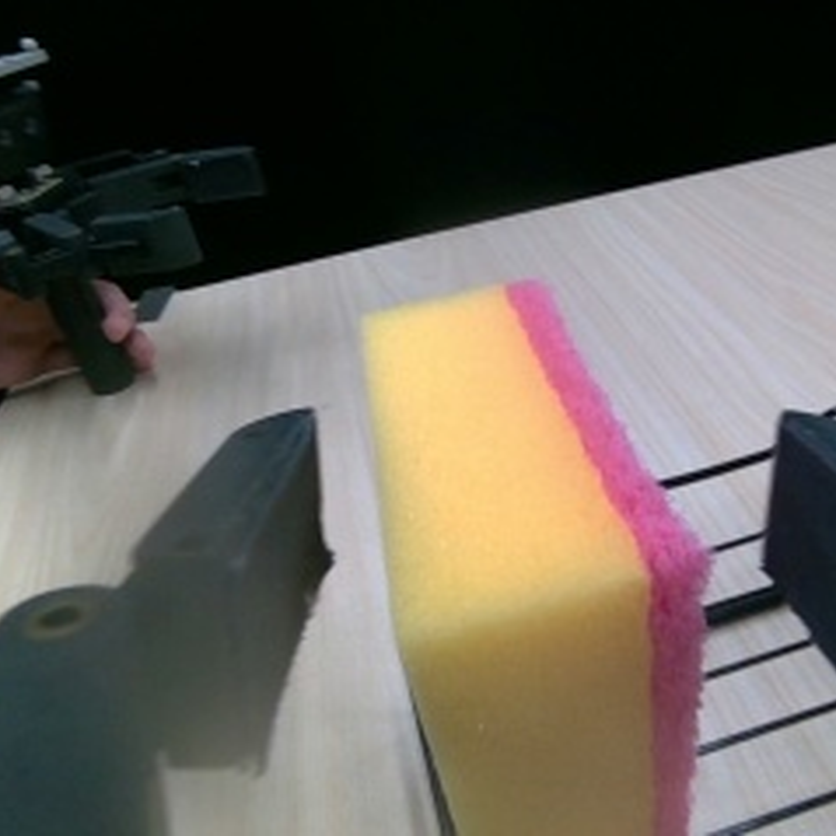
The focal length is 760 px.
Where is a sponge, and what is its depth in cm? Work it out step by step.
Pixel: (543, 550)
Edges: (391, 578), (701, 547)
Apparent size = sqrt((701 - 391)^2 + (578 - 547)^2) = 312 px
Physical size ≈ 3.1 cm
Distance from the camera = focal length * physical size / apparent size = 760 * 3.1 / 312 = 7.6 cm
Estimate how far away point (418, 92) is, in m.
0.759
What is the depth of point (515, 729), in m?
0.077
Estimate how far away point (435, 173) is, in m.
0.808
